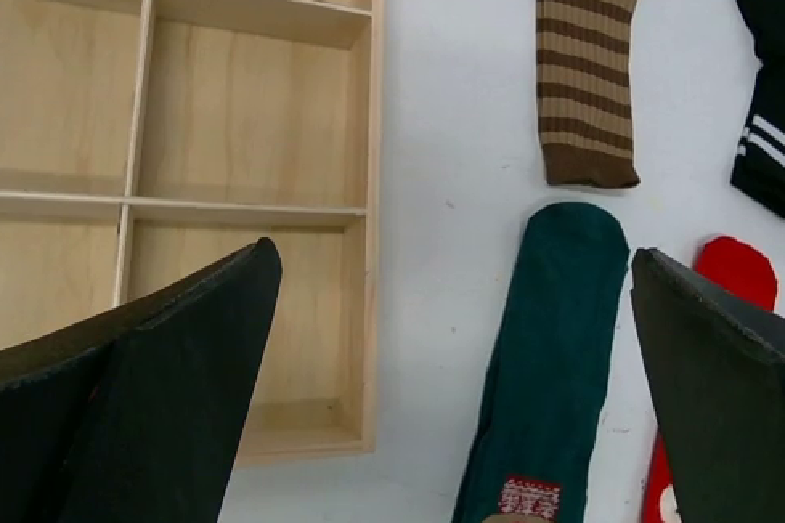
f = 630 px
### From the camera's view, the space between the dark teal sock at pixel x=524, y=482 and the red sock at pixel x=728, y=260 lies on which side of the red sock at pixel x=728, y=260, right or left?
left

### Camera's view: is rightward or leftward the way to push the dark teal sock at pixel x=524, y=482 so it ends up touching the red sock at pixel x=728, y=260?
rightward

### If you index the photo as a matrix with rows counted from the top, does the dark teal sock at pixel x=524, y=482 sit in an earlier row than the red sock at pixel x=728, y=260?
no

